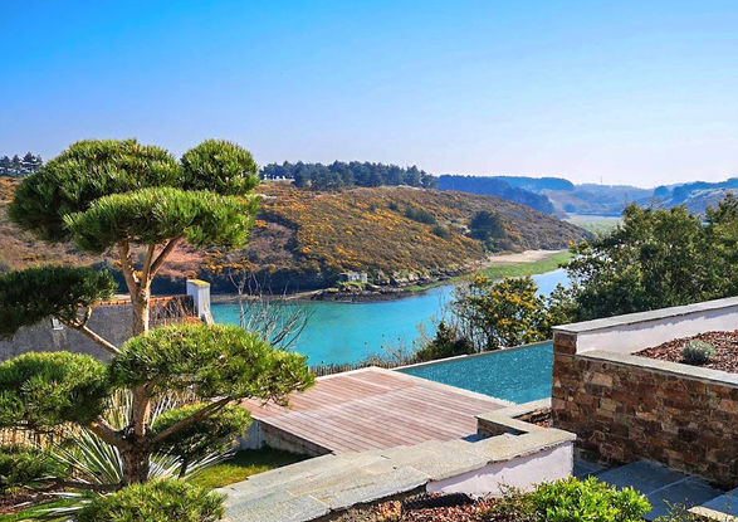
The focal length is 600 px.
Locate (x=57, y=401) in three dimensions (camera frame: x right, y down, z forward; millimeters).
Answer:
(-1552, 705, 3066)

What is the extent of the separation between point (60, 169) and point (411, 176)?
69.4 meters

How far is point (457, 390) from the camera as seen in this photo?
7498 mm

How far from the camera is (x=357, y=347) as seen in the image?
19677 millimetres

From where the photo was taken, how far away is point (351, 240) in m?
35.0

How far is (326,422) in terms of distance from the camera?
21.2 feet

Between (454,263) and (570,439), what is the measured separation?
107 feet

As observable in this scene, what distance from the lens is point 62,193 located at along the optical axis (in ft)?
11.1

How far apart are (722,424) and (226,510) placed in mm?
3653

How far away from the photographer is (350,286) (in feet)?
95.6

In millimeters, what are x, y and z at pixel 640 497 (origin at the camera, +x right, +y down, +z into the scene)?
(1067, 928, 2279)

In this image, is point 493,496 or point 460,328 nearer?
point 493,496

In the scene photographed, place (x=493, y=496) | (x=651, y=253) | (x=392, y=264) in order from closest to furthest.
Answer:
(x=493, y=496)
(x=651, y=253)
(x=392, y=264)

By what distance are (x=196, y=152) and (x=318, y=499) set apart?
2.15 meters

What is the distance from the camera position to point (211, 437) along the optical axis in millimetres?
4124

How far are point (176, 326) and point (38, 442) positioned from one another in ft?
9.14

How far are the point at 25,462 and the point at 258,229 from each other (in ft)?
102

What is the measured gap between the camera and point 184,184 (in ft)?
12.2

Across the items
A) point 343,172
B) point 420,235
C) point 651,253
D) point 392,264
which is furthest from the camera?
point 343,172

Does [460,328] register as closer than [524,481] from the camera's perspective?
No

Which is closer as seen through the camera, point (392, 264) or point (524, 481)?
point (524, 481)

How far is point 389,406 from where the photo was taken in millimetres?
6930

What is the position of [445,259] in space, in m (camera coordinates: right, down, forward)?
(4.76, -0.07, 36.78)
